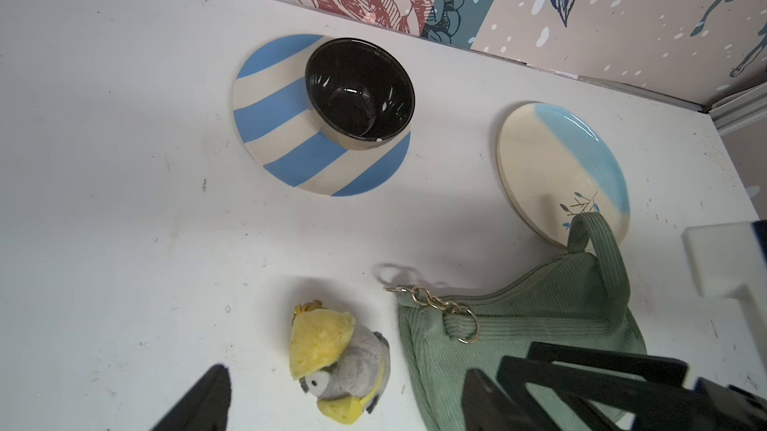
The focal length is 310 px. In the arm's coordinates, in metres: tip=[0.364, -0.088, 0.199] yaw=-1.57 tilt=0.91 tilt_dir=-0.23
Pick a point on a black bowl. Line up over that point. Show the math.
Black bowl: pixel (359, 90)
Going straight down, the gripper lands at: (294, 361)
Offset right in the picture ≈ 0.057 m
Offset up in the picture ≈ 0.251 m
Picture right, in the arm's axes = (cos(yaw), sin(yaw)) = (cos(-1.57), sin(-1.57)) = (0.001, -1.000)
Picture up, in the arm's axes = (-sin(yaw), cos(yaw)) = (1.000, 0.001)
Move = offset right · picture right + offset up · picture up = 0.057 · (0.001, -1.000) + 0.251 · (1.000, 0.001) = (0.251, -0.057) m
New position = tip + move = (0.364, -0.088) + (0.251, -0.057) = (0.615, -0.145) m
Length of the move = √(0.251² + (-0.057)²) = 0.257 m
Lined up to begin with (within 0.02 m)? 0.257 ≥ 0.02, so no
